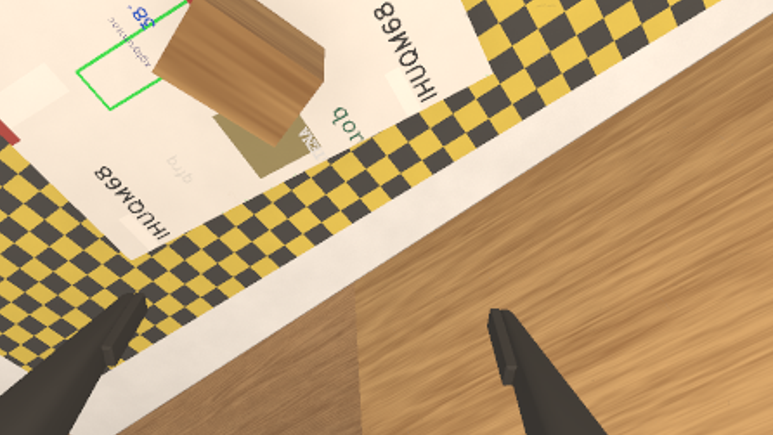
| the block sideways correction | left 39 mm |
| the block depth from viewpoint | 199 mm |
| Vertical direction from the tool axis to the block in wrist view | up |
